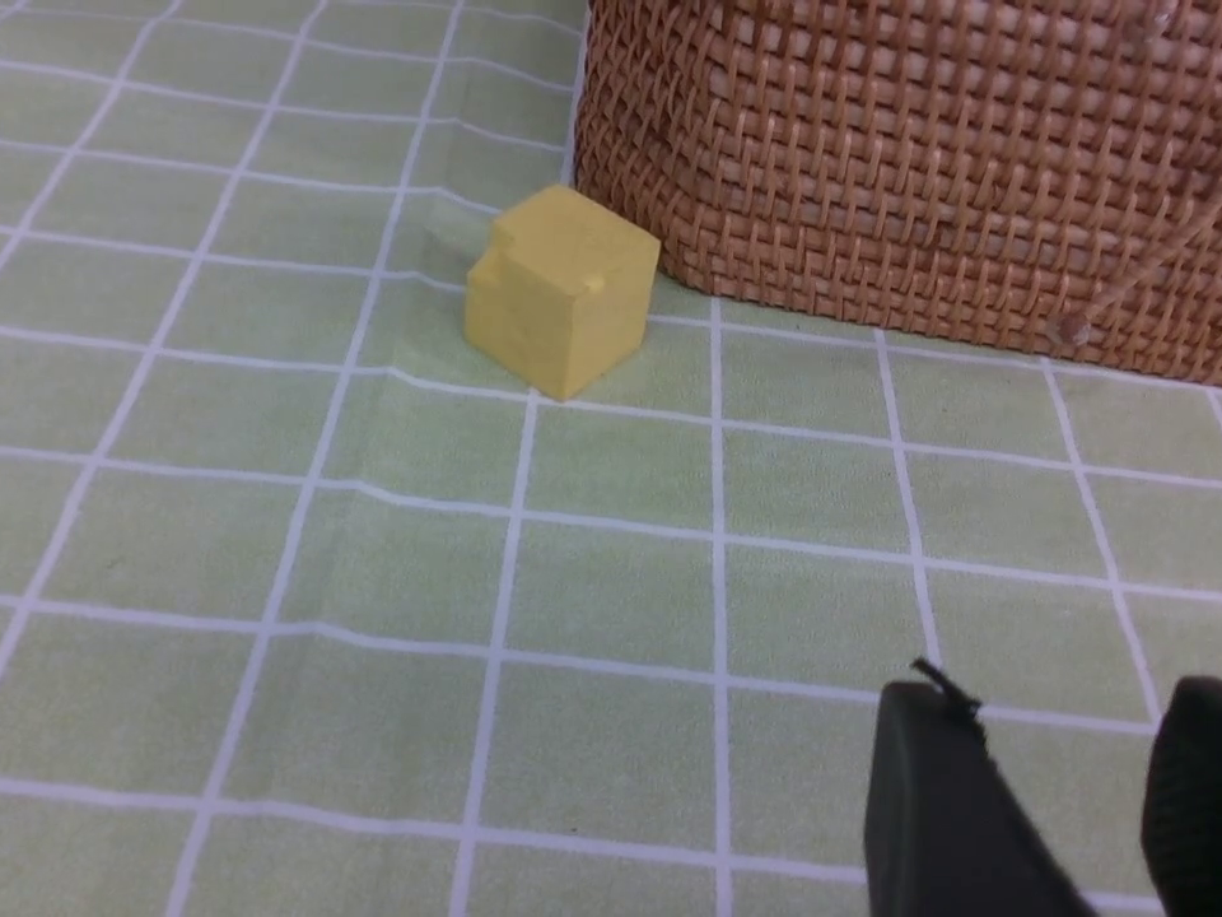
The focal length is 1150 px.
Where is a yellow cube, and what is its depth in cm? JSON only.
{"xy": [559, 287], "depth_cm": 27.5}
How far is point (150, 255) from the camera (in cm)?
31.5
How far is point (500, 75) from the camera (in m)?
0.400
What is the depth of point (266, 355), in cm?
29.5
